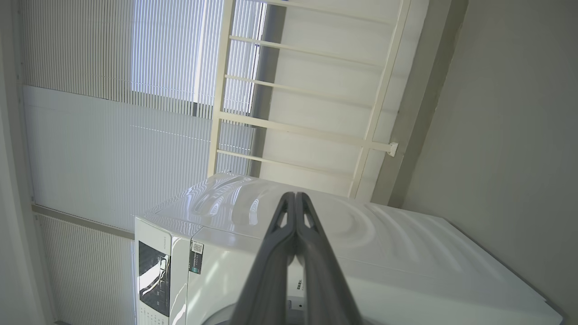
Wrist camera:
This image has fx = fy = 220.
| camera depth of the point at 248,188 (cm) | 58.8 |
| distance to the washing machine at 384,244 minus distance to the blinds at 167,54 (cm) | -76.1 |
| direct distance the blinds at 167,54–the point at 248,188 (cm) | 106.0 |
